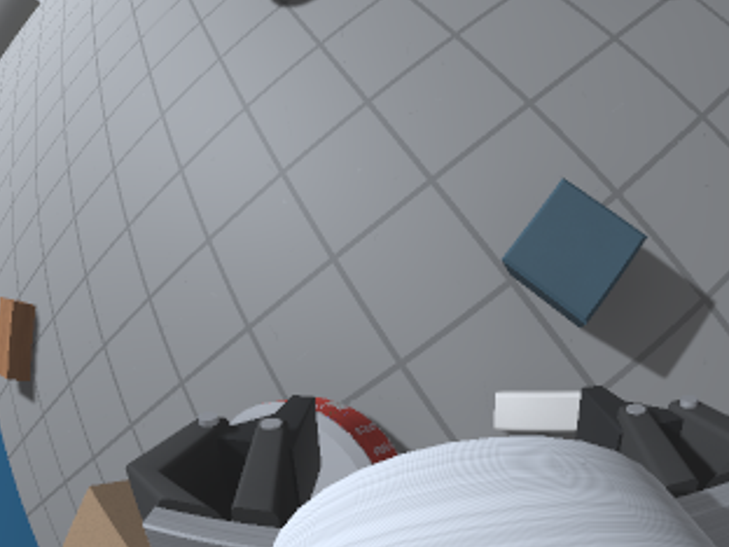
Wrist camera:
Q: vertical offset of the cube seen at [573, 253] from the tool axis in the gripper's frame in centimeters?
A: 4.3 centimetres up
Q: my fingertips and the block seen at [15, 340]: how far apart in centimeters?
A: 37.5 centimetres
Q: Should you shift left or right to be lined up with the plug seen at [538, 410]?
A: right
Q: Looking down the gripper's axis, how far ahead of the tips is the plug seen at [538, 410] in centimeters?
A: 4.6 centimetres
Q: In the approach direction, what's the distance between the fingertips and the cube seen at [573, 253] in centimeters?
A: 3.6 centimetres
